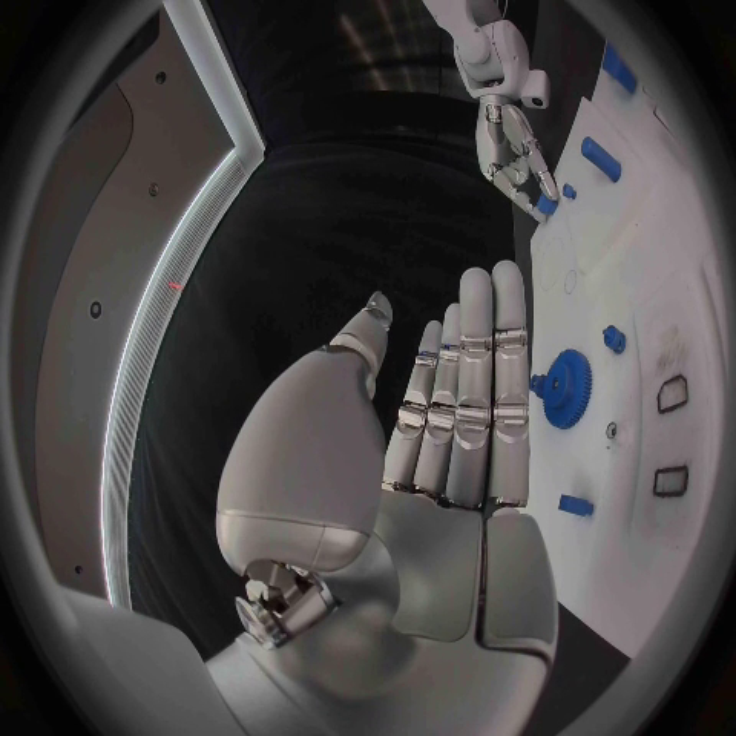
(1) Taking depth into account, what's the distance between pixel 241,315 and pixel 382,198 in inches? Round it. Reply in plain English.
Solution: The straight-line distance between pixel 241,315 and pixel 382,198 is 26 inches.
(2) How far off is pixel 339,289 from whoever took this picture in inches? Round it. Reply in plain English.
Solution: The estimated depth of pixel 339,289 from the camera is 26 inches.
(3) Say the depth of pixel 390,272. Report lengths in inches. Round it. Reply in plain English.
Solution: Looking through the camera, pixel 390,272 is about 25 inches away.
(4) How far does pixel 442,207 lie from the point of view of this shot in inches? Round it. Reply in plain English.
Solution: In this image, the depth of pixel 442,207 is roughly 26 inches.
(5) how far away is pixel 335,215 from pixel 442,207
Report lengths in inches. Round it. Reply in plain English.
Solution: distance from pixel 442,207 to pixel 335,215 is roughly 17 inches
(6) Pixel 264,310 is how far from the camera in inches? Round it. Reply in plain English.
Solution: In camera coordinates, pixel 264,310 has a depth of 27 inches.
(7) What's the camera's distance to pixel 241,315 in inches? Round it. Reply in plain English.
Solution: The distance between the lens and pixel 241,315 is 28 inches.
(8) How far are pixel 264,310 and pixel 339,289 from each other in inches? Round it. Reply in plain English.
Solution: The distance from pixel 264,310 to pixel 339,289 is 12 inches.
